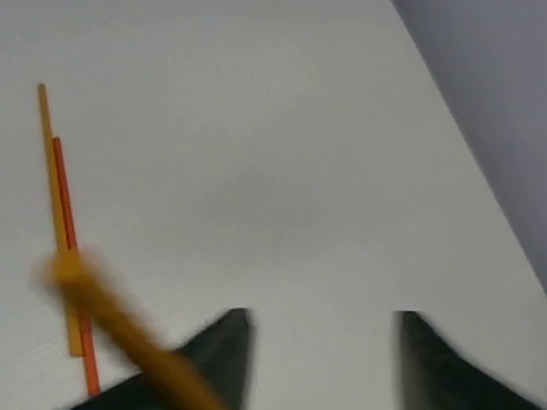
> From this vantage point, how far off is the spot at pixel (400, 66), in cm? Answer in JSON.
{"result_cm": 66.1}
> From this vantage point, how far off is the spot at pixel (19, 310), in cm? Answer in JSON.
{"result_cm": 38.6}
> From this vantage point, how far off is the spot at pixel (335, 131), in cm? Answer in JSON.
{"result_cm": 57.7}
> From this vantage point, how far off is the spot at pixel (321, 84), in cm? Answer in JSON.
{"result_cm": 58.9}
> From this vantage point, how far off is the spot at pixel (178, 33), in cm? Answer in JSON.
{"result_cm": 52.2}
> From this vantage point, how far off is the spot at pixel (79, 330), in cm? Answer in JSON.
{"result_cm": 39.7}
